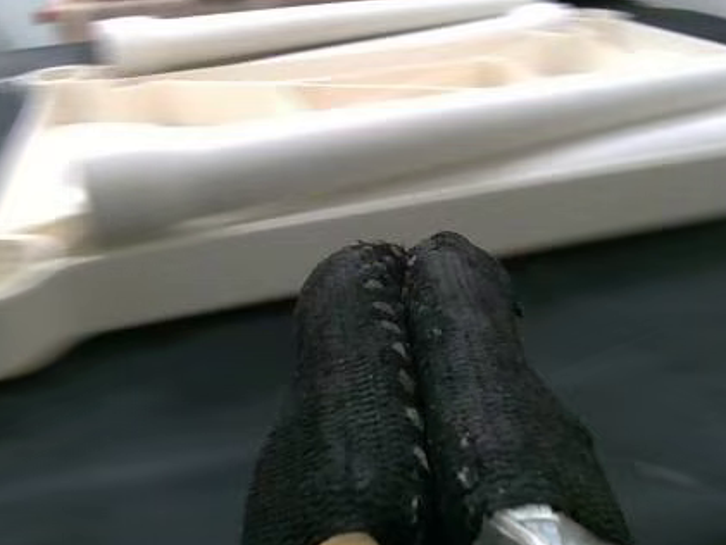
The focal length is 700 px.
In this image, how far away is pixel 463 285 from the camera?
7.8cm

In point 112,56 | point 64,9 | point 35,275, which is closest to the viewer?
point 35,275

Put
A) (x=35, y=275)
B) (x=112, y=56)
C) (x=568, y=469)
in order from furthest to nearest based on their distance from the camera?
(x=112, y=56) > (x=35, y=275) > (x=568, y=469)

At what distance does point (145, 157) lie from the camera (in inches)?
9.71

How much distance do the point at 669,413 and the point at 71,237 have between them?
0.685 feet

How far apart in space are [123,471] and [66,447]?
0.86 inches

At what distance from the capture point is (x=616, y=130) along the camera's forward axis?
34.3 cm

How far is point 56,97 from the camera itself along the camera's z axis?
481 mm

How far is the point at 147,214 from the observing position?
0.253 m

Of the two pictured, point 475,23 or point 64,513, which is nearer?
point 64,513

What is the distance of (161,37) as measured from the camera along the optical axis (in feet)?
1.686

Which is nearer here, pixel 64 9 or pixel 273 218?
pixel 273 218

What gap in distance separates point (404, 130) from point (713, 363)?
14.1 centimetres

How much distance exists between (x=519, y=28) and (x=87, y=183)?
455mm

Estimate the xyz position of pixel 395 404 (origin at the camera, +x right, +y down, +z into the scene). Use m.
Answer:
(0.003, 0.012, 0.064)

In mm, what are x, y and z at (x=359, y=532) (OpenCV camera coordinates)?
(0, 20, 56)

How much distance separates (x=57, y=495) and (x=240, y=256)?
0.114 meters

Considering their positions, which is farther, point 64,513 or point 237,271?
point 237,271

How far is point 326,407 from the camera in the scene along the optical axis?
0.210ft

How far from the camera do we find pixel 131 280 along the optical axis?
0.262 metres

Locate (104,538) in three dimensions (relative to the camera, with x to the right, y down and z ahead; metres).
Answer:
(-0.064, 0.066, 0.173)

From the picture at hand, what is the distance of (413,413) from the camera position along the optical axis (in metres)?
0.065

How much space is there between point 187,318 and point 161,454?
8.0cm
